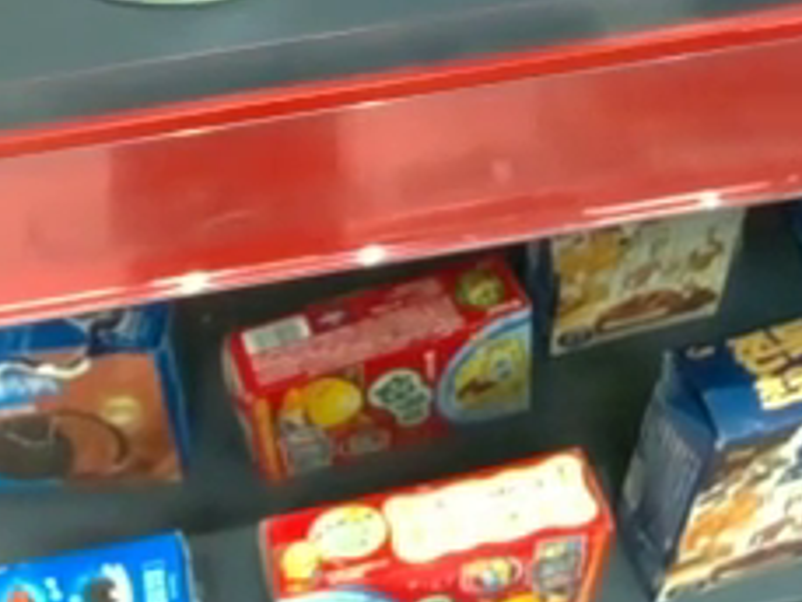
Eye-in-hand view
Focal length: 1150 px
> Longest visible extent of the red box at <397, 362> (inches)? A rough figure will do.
6
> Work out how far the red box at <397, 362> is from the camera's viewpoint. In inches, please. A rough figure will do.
21
